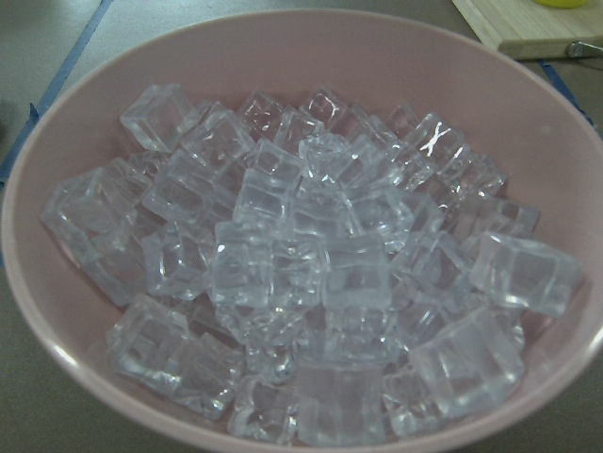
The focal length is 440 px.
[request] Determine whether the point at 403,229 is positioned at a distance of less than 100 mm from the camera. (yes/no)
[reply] no
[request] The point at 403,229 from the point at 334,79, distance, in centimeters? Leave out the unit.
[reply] 9.5
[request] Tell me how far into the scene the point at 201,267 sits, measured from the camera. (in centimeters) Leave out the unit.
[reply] 16.9
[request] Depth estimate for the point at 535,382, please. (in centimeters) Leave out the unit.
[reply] 11.3
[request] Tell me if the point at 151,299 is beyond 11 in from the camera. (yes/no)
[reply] no
